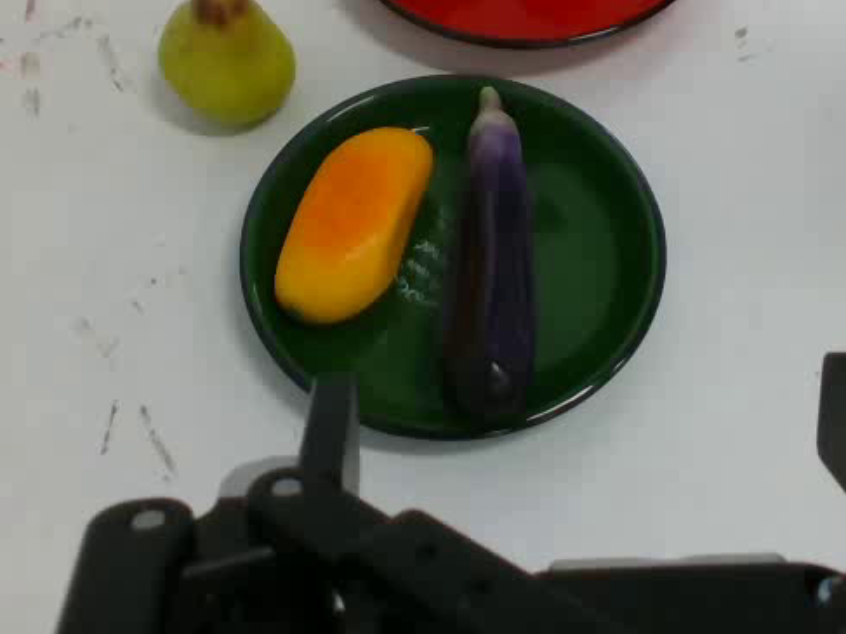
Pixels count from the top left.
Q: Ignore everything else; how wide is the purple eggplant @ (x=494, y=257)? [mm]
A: Around 40 mm.
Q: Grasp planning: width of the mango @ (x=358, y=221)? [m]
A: Around 0.059 m.
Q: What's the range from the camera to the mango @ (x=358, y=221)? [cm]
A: Around 53.5 cm.
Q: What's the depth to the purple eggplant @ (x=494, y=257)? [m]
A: Around 0.525 m.
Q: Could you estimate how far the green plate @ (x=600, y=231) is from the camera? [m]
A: Around 0.575 m.
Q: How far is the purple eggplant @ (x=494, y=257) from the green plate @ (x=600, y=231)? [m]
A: Around 0.080 m.
